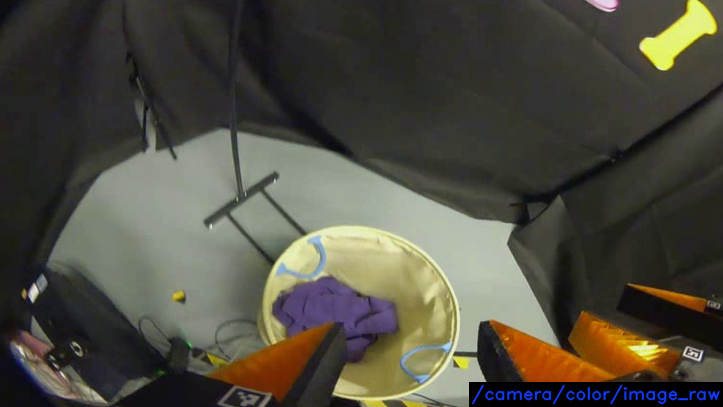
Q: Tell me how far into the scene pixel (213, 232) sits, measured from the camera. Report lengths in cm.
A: 86.5 cm
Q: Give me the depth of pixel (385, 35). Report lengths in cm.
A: 61.4 cm
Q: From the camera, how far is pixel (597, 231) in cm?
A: 82.4 cm
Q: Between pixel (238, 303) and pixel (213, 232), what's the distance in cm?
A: 24.8 cm
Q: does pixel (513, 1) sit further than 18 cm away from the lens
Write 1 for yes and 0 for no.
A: 1
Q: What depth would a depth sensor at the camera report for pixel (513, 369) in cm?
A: 9.1 cm
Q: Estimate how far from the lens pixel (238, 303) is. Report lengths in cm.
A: 78.3 cm
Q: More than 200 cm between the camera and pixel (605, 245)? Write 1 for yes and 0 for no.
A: 0
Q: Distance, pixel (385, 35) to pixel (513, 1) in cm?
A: 30.5 cm
